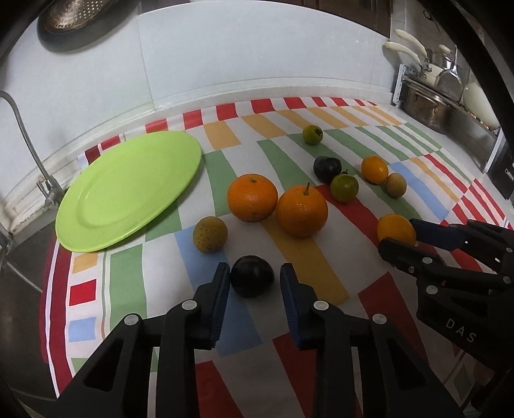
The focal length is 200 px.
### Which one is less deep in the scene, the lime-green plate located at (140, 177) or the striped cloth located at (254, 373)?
striped cloth

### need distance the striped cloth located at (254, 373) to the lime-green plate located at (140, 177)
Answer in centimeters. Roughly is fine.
24

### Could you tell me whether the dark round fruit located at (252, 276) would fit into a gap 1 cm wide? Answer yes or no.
no

